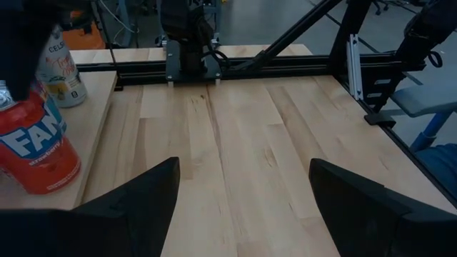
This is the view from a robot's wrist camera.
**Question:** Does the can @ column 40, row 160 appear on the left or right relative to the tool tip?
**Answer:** left

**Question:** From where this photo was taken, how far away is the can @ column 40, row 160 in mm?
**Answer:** approx. 239 mm

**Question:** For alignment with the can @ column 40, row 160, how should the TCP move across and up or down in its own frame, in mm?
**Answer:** 209 mm to the left and 56 mm down

